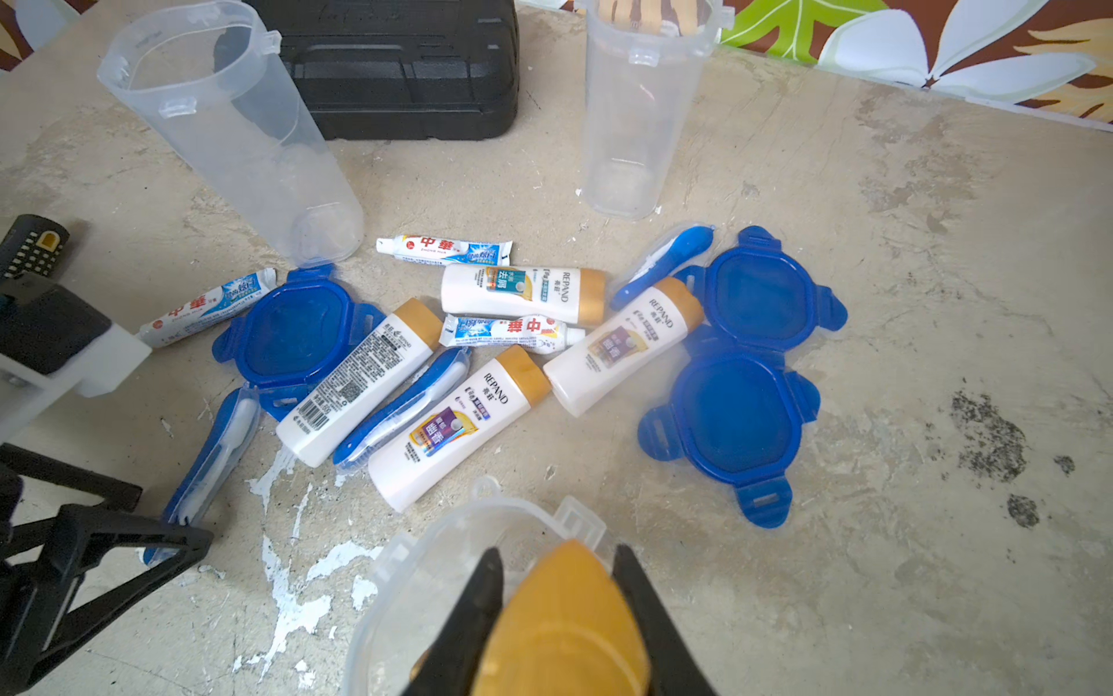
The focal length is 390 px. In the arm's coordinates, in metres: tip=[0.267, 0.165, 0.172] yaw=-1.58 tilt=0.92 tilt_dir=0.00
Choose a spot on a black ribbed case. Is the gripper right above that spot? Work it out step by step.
Black ribbed case: at (397, 61)
Going straight down, the gripper lands at: (558, 558)
Offset right in the picture ≈ -0.130 m
Offset up in the picture ≈ 0.333 m
Picture right, in the arm's axes = (cos(yaw), sin(yaw)) = (cos(-1.58), sin(-1.58)) = (-0.009, -1.000)
Picture up, in the arm's axes = (-sin(yaw), cos(yaw)) = (1.000, -0.009)
Move = offset right × picture right + offset up × picture up = -0.130 × (-0.009, -1.000) + 0.333 × (1.000, -0.009) = (0.334, 0.127) m
New position = tip + move = (0.267, 0.165) + (0.334, 0.127) = (0.601, 0.292) m
Length of the move = √(0.334² + 0.127²) = 0.357 m
Lined up (within 0.02 m)? 0.357 ≥ 0.02, so no
